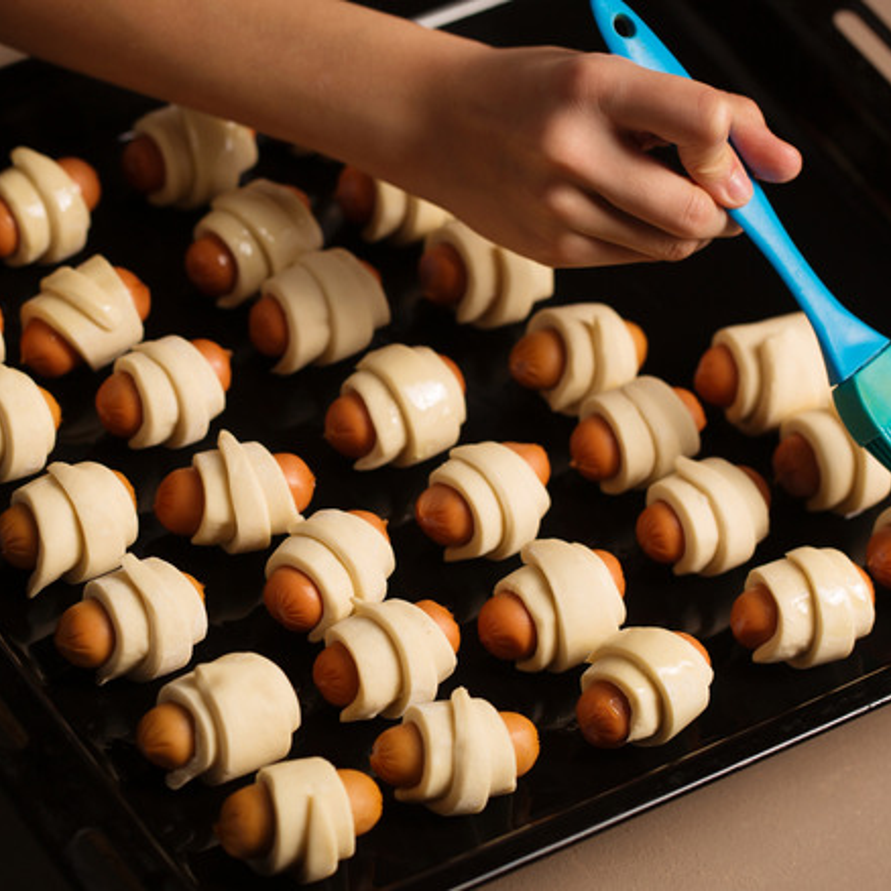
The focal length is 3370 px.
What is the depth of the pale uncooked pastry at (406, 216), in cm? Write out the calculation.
Edges: (369, 217), (450, 217)
Real size ≈ 2.8 cm
Apparent size = 450 - 369 = 81 px
Depth = focal length · real size / apparent size = 3370 · 2.8 / 81 = 116.5 cm
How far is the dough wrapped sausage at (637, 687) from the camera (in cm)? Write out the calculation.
Edges: (579, 680), (714, 680)
Real size ≈ 4.0 cm
Apparent size = 714 - 579 = 135 px
Depth = focal length · real size / apparent size = 3370 · 4.0 / 135 = 99.9 cm
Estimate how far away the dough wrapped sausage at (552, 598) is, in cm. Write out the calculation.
Edges: (559, 539), (559, 673)
Real size ≈ 4.1 cm
Apparent size = 673 - 539 = 134 px
Depth = focal length · real size / apparent size = 3370 · 4.1 / 134 = 103.1 cm
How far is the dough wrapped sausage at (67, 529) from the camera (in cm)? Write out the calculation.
Edges: (75, 463), (75, 584)
Real size ≈ 3.7 cm
Apparent size = 584 - 463 = 121 px
Depth = focal length · real size / apparent size = 3370 · 3.7 / 121 = 103.0 cm
